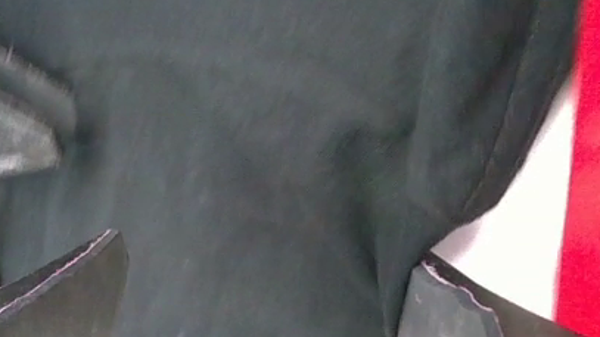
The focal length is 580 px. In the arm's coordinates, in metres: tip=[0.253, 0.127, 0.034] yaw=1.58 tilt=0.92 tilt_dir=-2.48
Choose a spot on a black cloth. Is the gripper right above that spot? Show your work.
Black cloth: at (304, 24)
Going straight down, the gripper lands at: (291, 235)
Gap right in the image ≈ 0.004 m
Gap up in the image ≈ 0.056 m
Image right, in the arm's axes = (cos(yaw), sin(yaw)) = (cos(1.58), sin(1.58)) = (-0.009, 1.000)
Image up, in the arm's axes = (-sin(yaw), cos(yaw)) = (-1.000, -0.009)
Move = gap right × image right + gap up × image up = 0.004 × (-0.009, 1.000) + 0.056 × (-1.000, -0.009) = (-0.056, 0.003) m
Target = tip + move = (0.253, 0.127) + (-0.056, 0.003) = (0.197, 0.130) m
Distance to move = √((-0.056)² + 0.003²) = 0.056 m
Lined up (within 0.02 m)? 0.056 ≥ 0.02, so no
